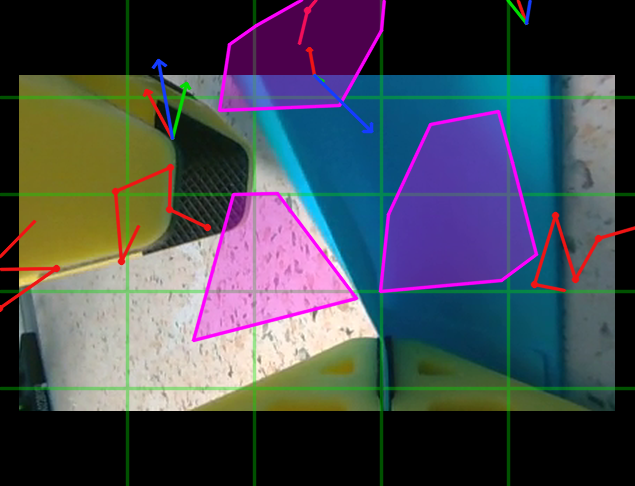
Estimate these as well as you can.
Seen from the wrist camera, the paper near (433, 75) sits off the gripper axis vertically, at 4 centimetres up.
